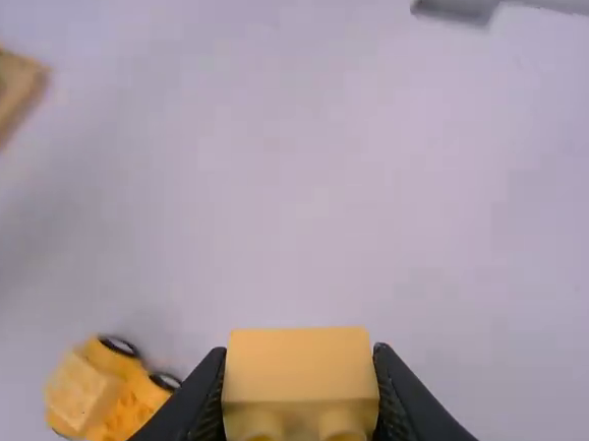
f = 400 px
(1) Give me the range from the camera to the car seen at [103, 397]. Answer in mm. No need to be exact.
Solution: Roughly 236 mm.
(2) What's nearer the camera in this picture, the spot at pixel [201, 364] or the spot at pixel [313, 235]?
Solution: The spot at pixel [201, 364].
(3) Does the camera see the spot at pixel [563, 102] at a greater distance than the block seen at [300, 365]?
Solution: Yes.
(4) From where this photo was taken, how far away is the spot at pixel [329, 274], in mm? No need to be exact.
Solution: Roughly 270 mm.
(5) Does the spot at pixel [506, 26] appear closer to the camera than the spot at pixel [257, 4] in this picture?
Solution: Yes.
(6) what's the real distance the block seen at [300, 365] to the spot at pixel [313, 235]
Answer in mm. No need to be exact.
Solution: Roughly 204 mm.
